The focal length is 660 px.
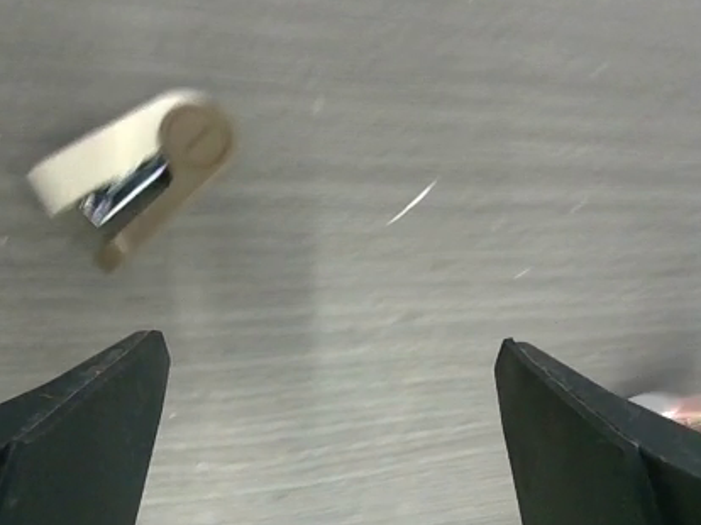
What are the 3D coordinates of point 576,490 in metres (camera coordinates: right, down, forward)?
(0.034, 0.034, 0.100)

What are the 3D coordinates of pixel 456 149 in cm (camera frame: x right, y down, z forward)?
(4.5, -4.8, 28.4)

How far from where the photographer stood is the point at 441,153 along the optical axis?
28.1cm

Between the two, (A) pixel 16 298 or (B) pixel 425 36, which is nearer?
(A) pixel 16 298

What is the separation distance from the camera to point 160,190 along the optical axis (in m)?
0.22

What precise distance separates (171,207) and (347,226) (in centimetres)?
7.6

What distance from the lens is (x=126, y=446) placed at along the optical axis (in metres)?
0.12

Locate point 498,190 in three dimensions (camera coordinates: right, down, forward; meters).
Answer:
(0.064, -0.031, 0.291)

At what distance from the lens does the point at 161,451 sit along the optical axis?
24.5cm

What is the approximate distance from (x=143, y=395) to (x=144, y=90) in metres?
0.15

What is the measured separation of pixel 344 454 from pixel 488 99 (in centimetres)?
16.2

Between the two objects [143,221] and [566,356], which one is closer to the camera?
[143,221]

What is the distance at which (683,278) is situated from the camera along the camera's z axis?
0.33 m

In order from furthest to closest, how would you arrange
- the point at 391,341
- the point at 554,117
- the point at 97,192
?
the point at 554,117 → the point at 391,341 → the point at 97,192

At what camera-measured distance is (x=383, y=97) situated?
27.2 centimetres

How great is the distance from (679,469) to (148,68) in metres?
0.22

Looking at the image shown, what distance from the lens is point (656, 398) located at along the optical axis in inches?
12.59

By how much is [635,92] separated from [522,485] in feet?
0.81

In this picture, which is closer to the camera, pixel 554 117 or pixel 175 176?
pixel 175 176

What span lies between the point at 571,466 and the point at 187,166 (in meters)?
0.16

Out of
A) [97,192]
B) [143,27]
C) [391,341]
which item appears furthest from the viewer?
[391,341]

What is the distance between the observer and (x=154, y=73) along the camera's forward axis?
24.2cm

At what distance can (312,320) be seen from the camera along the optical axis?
0.26 metres
